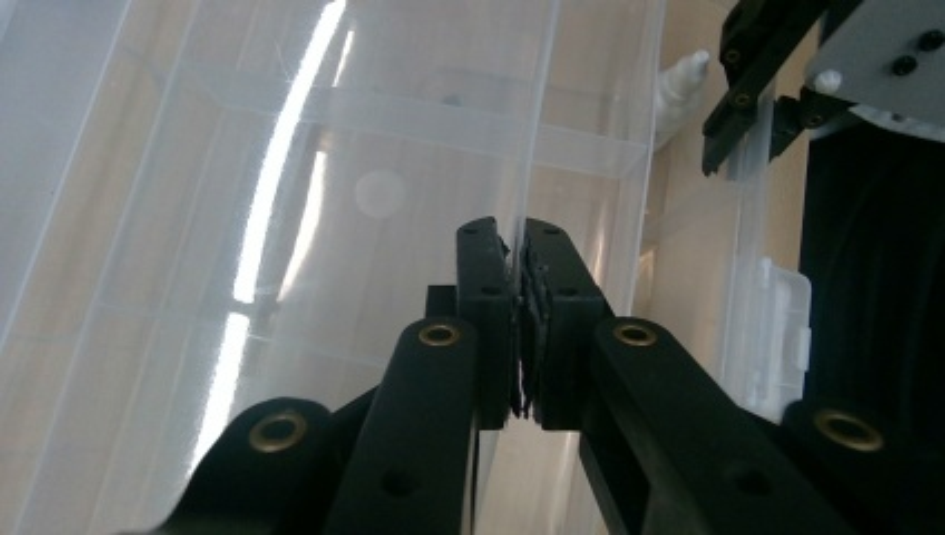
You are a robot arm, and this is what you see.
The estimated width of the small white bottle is 0.9 in.
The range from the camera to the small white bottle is 9.6 in.
